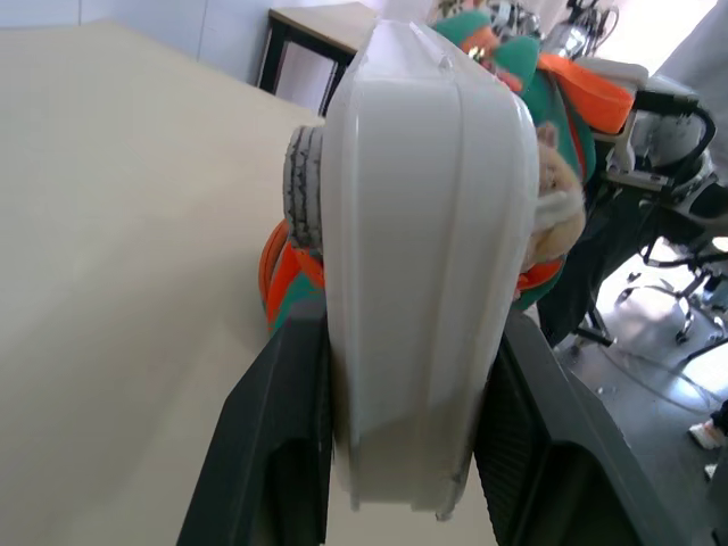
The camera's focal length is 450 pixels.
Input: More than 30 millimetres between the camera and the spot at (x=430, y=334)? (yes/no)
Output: Yes.
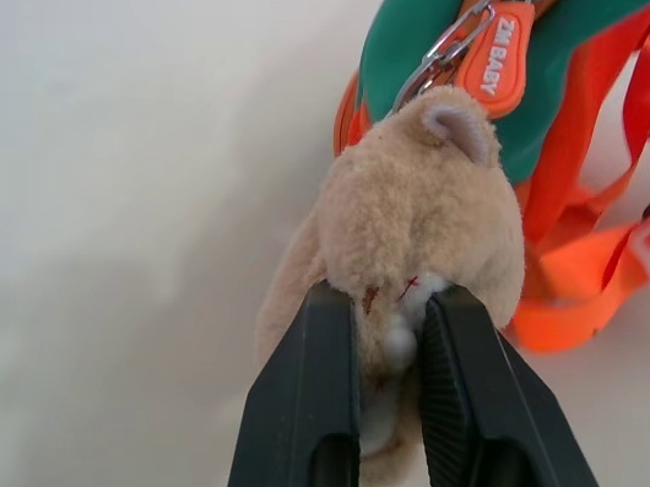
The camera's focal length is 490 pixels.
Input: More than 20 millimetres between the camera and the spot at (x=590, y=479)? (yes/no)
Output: Yes.
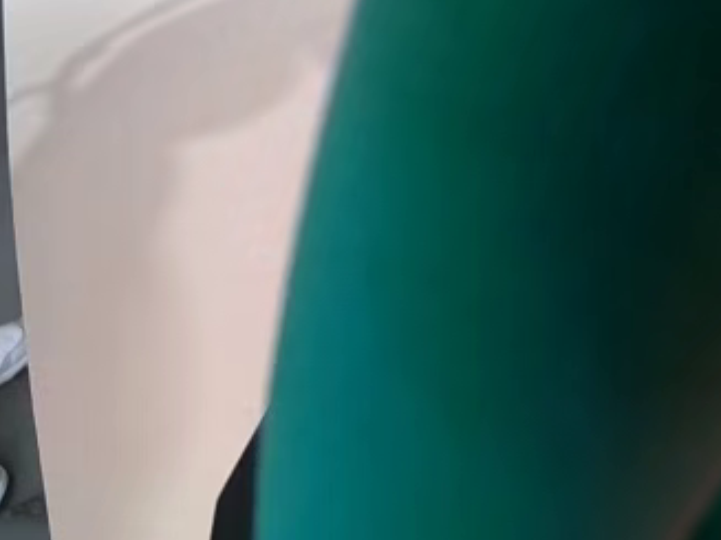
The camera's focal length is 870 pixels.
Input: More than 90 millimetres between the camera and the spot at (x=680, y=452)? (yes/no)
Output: No.
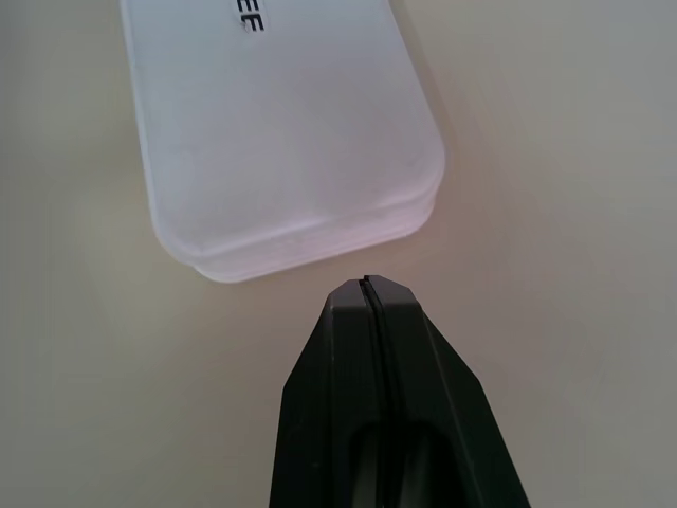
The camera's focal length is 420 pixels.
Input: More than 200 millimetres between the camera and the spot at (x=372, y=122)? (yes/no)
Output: No.
